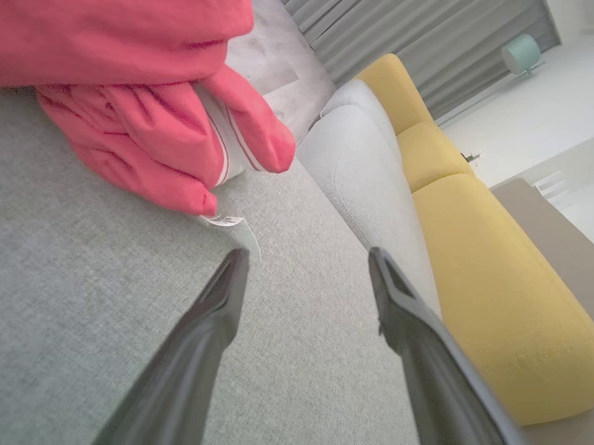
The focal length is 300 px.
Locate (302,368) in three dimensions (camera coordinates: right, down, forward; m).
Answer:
(0.004, 0.106, 0.213)

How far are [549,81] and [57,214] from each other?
3401mm

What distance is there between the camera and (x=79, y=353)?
12.4cm

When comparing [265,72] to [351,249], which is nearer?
[351,249]

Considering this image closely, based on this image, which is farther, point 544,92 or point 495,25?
point 495,25

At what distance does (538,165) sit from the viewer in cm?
167.5

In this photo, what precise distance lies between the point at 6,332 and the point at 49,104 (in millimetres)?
106

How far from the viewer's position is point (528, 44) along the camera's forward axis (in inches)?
100.41

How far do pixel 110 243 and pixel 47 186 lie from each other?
3.8cm

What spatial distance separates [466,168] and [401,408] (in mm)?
1674

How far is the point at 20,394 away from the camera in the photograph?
0.106 meters

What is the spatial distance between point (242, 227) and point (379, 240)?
1.647ft

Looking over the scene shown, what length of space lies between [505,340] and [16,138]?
0.951 meters

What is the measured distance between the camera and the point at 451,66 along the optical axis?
10.536 feet

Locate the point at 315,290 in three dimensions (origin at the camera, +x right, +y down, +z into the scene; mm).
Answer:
(17, 62, 274)

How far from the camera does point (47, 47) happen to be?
0.372 feet

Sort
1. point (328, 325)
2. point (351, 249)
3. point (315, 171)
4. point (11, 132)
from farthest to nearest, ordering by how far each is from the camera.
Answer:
point (315, 171) → point (351, 249) → point (328, 325) → point (11, 132)

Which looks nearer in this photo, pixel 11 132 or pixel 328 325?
pixel 11 132

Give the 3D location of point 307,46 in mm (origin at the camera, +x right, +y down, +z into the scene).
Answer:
(115, -1832, 3192)

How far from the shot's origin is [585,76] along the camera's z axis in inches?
82.74

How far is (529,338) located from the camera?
2.293ft

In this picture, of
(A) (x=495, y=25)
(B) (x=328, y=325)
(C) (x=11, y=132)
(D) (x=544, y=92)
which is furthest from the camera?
(A) (x=495, y=25)

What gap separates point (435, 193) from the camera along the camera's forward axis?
1.532 meters
